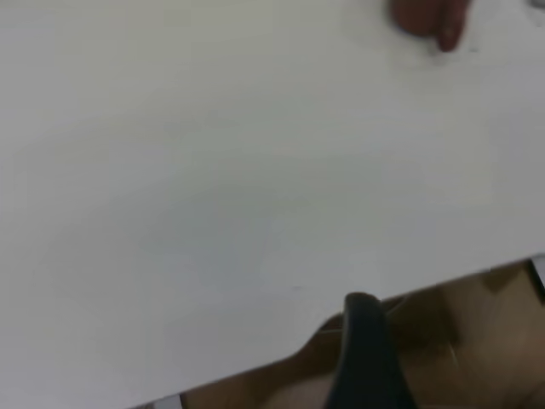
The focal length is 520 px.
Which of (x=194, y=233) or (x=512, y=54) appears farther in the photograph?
(x=512, y=54)

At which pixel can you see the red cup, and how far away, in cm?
[430,17], 51.9 cm

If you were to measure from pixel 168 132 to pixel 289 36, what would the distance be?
170 mm

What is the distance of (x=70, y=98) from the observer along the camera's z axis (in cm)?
55.1

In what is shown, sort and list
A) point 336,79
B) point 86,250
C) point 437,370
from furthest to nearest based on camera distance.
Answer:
point 437,370 → point 336,79 → point 86,250

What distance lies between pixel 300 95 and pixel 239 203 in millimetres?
135

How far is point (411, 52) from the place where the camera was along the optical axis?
560 mm

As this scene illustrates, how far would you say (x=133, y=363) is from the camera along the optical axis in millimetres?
460

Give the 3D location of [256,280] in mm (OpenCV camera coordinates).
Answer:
(-20, 65, 482)

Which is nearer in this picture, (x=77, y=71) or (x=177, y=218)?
(x=177, y=218)

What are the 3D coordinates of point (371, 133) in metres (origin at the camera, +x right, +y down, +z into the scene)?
(0.095, -0.079, 0.530)

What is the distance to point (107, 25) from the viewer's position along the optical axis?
1.899 feet

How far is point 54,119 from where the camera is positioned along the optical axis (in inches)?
21.36

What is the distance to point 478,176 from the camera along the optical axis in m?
0.512

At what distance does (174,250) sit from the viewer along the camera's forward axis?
494mm

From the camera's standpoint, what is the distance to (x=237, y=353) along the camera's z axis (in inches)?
18.16

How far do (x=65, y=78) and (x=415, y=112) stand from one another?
36.9 centimetres

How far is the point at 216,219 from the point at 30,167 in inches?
7.72
